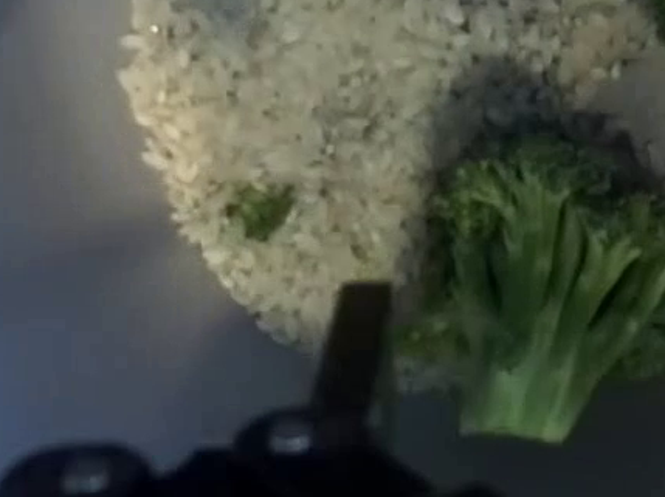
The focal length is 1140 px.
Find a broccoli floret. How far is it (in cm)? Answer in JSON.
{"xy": [546, 305], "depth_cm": 21.8}
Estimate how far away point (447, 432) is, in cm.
24.2
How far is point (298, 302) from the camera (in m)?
0.24
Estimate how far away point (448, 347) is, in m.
0.24
